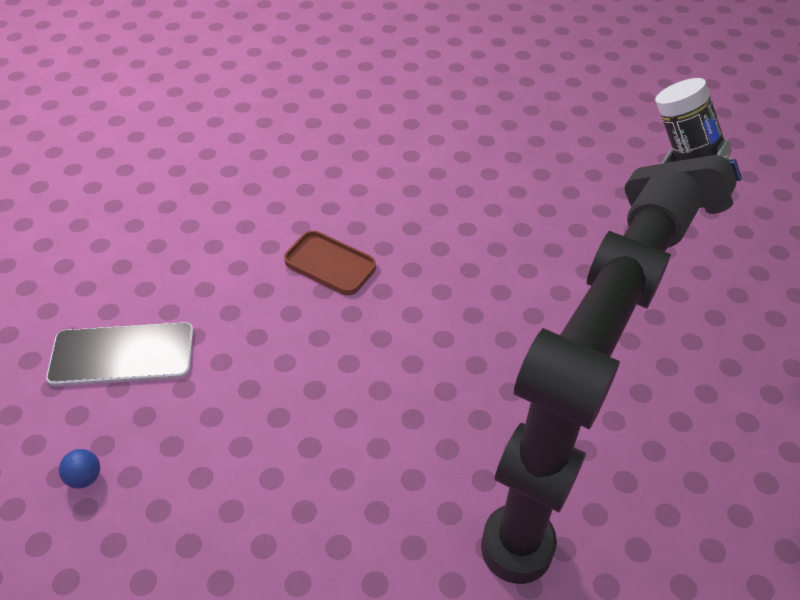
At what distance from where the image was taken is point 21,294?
3.323ft

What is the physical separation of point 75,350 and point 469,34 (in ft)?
2.74

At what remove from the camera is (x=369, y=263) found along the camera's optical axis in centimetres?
104.7

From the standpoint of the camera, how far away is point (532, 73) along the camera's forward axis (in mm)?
1321

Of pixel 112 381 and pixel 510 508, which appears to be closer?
pixel 510 508

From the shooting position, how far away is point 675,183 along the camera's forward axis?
2.577 ft

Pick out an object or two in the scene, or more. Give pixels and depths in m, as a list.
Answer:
- phone (121, 354): 0.945 m
- tray (330, 262): 1.048 m

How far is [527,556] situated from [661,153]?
26.64 inches

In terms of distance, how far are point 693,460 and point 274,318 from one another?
1.643 ft

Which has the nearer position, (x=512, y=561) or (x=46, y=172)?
(x=512, y=561)

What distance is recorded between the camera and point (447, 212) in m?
1.11

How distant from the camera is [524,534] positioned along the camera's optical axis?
732 mm

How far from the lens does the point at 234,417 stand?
35.52 inches

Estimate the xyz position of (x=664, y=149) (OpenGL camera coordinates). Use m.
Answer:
(0.387, 0.220, -1.202)

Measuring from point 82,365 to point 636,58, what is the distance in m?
0.98

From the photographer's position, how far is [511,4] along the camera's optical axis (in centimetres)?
145.4

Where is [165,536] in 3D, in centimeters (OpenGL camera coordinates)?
(-23.2, -23.4, -81.3)

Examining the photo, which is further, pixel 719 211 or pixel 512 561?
pixel 719 211
